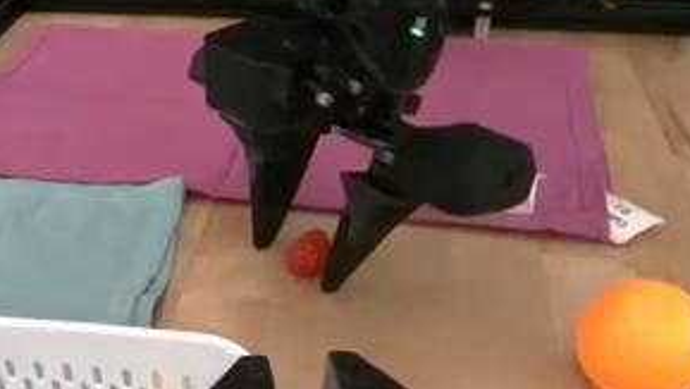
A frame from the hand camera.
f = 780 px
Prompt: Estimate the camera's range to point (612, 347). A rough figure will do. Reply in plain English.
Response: Point (612, 347) has a depth from the camera of 13 inches.

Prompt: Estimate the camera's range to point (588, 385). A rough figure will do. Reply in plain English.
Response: Point (588, 385) has a depth from the camera of 14 inches.

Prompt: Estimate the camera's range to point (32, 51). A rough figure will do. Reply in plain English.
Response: Point (32, 51) has a depth from the camera of 25 inches.

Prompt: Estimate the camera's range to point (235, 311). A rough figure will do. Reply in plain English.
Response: Point (235, 311) has a depth from the camera of 15 inches.

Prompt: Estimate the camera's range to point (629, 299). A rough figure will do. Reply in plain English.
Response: Point (629, 299) has a depth from the camera of 14 inches.

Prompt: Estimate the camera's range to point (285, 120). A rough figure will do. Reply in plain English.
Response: Point (285, 120) has a depth from the camera of 13 inches.

